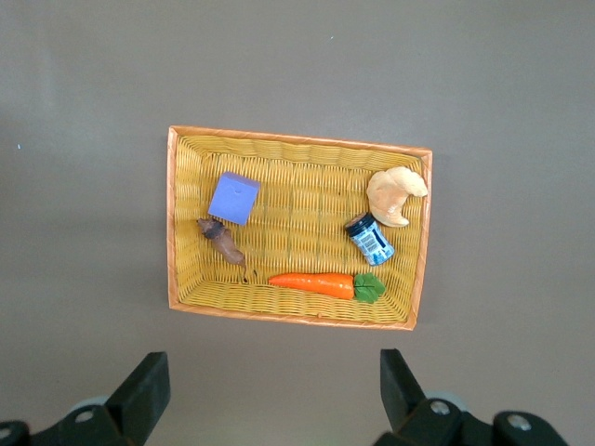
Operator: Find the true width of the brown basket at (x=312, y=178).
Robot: Just about 15.4 inches.
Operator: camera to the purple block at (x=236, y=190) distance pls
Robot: I'd estimate 20.8 inches.
